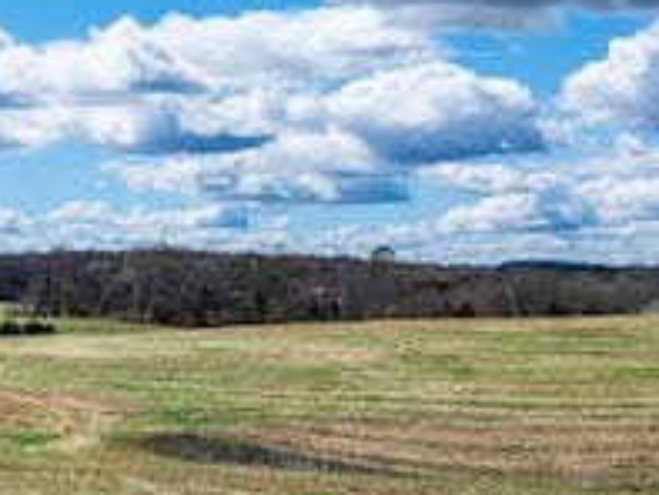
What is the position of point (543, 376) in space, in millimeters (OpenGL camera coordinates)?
(9011, -5578, -62055)

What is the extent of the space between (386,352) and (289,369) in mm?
7338

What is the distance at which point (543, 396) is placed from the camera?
57.2 metres

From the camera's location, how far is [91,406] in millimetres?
59995

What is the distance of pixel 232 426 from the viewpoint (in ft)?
172

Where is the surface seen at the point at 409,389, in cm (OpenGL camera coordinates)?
(333, -613, -6115)

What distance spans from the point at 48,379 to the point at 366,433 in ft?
79.4

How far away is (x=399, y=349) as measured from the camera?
248 feet

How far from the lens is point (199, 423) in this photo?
53.6 meters

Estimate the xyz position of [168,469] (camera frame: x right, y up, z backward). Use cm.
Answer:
(-495, -687, -4286)

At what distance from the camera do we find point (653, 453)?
45419 millimetres

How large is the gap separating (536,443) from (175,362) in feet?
97.7

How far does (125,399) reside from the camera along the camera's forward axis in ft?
203

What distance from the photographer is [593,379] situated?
198 ft

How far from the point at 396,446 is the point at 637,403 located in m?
11.0

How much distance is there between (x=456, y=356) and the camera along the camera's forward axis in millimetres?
71248
